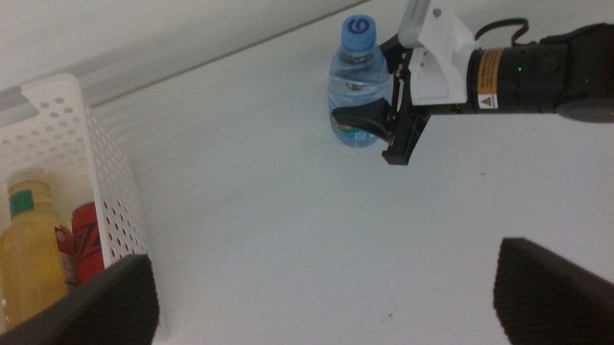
The juice bottle seen at (36, 264) closer than 0.6 m to the fingertips? Answer yes or no.
yes
How far from the camera would you say the red can seen at (88, 252) is? (in meters) No need to be exact.
Around 0.42 m.
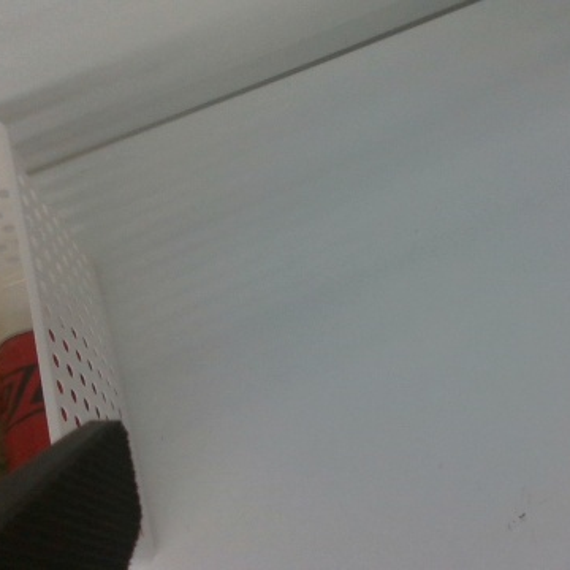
The red can seen at (24, 417) closer than 0.81 m to the fingertips? Answer yes or no.
yes
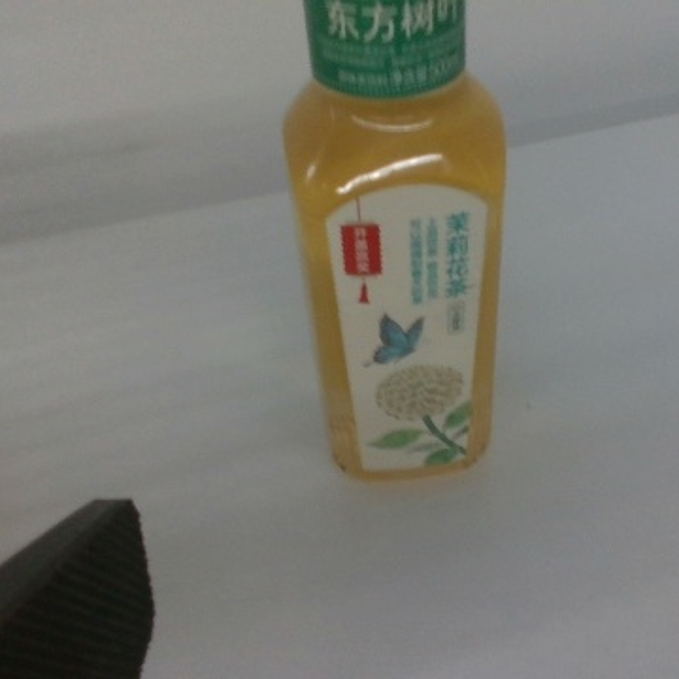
The yellow juice bottle seen at (395, 140) closer than 0.05 m to the fingertips? Answer yes or no.
no
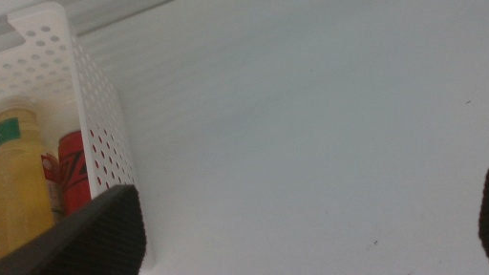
The red can seen at (74, 168) closer than 0.7 m to the fingertips? Answer yes or no.
yes
